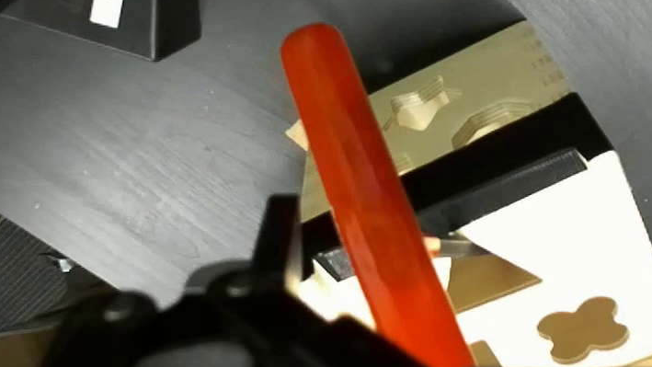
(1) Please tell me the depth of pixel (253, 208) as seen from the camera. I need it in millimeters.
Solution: 450 millimetres.
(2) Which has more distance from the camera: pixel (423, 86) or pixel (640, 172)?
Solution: Pixel (640, 172).
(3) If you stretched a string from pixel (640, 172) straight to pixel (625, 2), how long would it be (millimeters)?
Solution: 118 millimetres.
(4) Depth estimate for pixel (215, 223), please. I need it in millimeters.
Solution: 458 millimetres.
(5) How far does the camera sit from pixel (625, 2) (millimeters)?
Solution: 364 millimetres.
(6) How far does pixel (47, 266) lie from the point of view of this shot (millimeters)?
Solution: 1517 millimetres.
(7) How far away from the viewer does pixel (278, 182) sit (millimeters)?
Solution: 438 millimetres.
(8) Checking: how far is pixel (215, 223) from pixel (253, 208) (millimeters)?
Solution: 29 millimetres.
